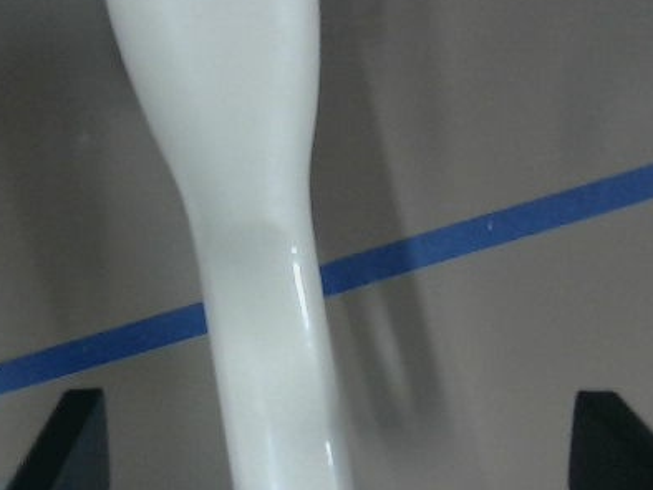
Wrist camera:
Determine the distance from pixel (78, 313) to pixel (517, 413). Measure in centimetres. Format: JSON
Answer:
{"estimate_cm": 13.1}
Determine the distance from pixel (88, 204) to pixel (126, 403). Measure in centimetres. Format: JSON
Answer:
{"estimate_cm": 6.1}
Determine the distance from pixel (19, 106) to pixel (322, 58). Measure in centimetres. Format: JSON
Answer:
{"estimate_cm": 7.6}
